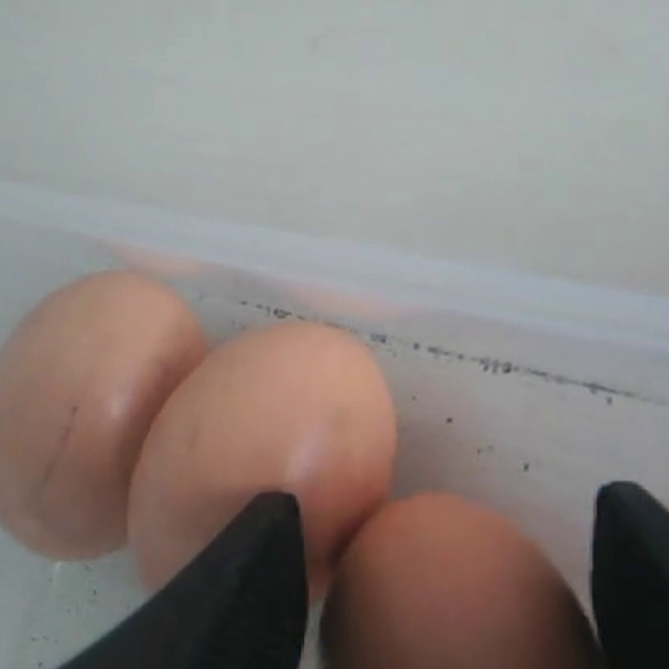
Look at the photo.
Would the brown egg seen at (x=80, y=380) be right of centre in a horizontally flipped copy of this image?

Yes.

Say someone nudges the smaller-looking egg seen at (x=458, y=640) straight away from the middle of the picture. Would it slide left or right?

Right.

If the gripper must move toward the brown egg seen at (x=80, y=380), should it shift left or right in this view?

Left.

